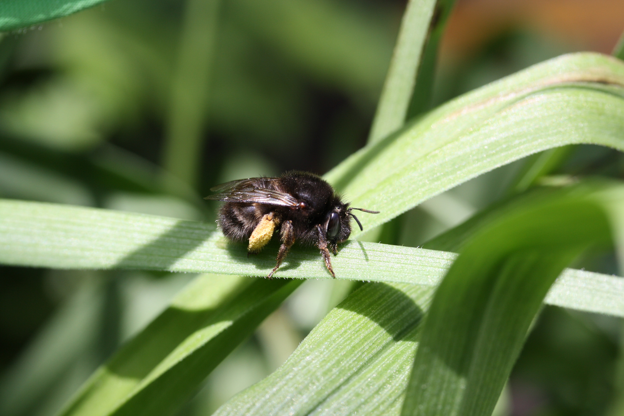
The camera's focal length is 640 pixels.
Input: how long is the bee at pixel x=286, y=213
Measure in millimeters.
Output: about 16 mm
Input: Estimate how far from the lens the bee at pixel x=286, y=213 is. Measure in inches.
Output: about 2.4 in
